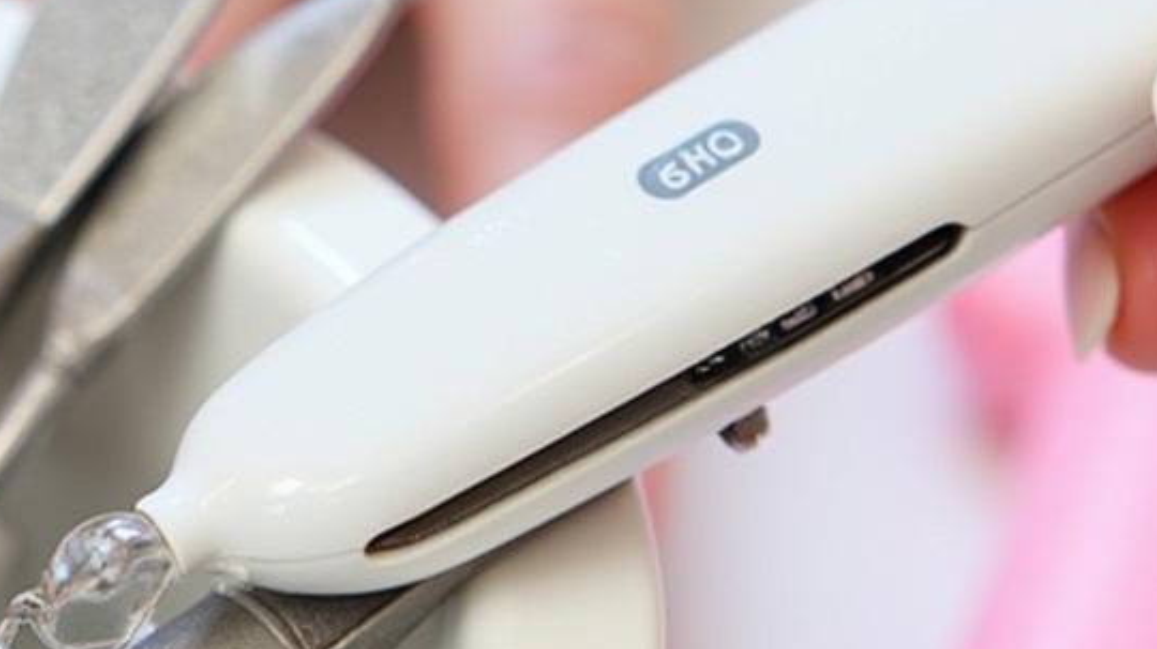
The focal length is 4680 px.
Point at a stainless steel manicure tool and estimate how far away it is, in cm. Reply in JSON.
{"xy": [187, 217], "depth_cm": 36.2}
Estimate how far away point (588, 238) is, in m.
0.321
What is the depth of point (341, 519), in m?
0.315
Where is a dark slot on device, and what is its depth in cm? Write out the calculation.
Location: (678, 388)
Endpoints: (371, 555), (958, 230)
Span in pixels = √((958 - 371)² + (555 - 230)²) = 671 px
Physical span ≈ 4.6 cm
Depth = focal length · physical span / span in pixels = 4680 · 4.6 / 671 = 32.1 cm
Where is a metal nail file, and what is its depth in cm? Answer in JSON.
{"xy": [106, 58], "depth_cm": 36.6}
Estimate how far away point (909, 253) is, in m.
0.326
